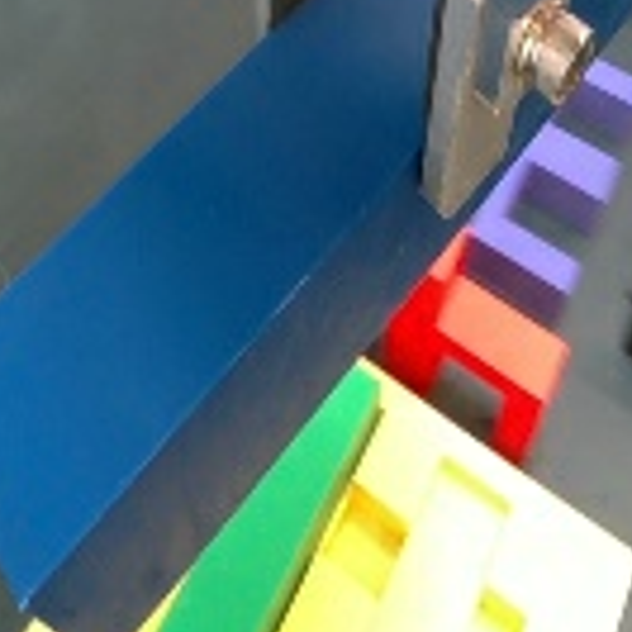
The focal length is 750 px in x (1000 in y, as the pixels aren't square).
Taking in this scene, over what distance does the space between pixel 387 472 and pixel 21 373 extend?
26.6cm

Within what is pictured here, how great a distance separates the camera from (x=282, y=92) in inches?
6.20

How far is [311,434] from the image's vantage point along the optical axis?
1.177 ft

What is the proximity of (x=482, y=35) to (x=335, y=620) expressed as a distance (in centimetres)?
27.3

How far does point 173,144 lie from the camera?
0.153 m

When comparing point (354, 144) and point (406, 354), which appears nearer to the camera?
point (354, 144)

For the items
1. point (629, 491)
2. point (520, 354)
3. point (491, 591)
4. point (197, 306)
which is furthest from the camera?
point (629, 491)

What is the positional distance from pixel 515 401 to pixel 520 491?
38 millimetres

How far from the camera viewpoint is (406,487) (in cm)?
37.8

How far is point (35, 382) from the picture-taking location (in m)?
0.134

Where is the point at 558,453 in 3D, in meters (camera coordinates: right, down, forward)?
(0.142, 0.060, 0.440)

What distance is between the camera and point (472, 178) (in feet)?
0.490

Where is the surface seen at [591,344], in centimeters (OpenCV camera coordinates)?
(17.4, 1.3, 46.7)

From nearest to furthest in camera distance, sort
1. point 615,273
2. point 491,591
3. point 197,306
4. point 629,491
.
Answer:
point 197,306 < point 491,591 < point 629,491 < point 615,273

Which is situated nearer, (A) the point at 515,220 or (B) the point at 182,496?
(B) the point at 182,496

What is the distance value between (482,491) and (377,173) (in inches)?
10.17

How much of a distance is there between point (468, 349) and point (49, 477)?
29.4cm

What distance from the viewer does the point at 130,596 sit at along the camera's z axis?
0.149 meters

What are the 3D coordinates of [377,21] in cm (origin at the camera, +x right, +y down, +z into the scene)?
(1.4, -5.0, 16.4)

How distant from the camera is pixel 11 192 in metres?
0.430

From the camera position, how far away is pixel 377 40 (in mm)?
162

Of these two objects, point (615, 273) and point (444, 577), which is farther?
point (615, 273)

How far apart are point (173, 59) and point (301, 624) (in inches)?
11.37
